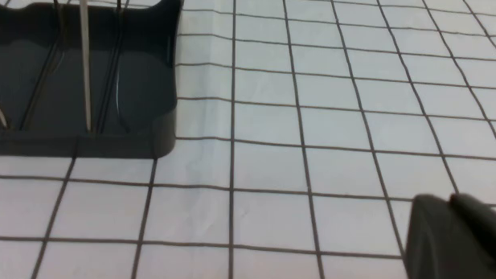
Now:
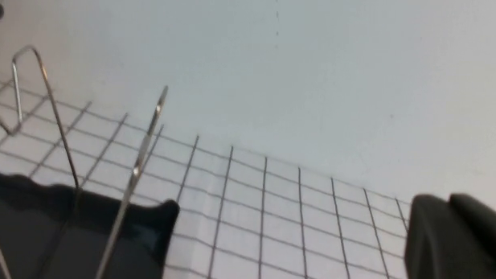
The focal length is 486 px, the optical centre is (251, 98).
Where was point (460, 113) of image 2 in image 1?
out of view
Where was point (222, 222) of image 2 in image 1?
[238, 15]
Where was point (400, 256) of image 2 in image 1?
[452, 11]
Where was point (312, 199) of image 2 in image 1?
out of view
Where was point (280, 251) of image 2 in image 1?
[311, 30]
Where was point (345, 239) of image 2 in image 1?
[383, 6]
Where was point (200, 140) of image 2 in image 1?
out of view
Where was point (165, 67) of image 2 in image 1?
out of view
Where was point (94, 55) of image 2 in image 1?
out of view
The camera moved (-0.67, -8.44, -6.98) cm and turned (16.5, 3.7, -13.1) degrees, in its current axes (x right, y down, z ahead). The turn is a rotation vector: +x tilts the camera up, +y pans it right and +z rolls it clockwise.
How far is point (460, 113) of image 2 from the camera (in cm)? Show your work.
In image 1: out of view, so can't triangulate
Depth by eye ≈ 63.1 cm
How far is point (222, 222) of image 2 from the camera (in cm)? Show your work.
In image 1: (238, 15)
Lens distortion: small
Without the rotation = (238, 15) rotated by (-16.5, -3.7, 13.1) degrees = (210, 150)
Shift in y = 150 − 222 = -72 px
Pixels from centre = 150 − 98 = 52 px
Depth = (focal length × move down − pixels from centre × move ahead) / shift = (486 × (-8.44) − 52 × (-6.98)) / (-72) = (-4101.84 − (-362.96)) / (-72) = -3738.88 / (-72) = 51.9 cm
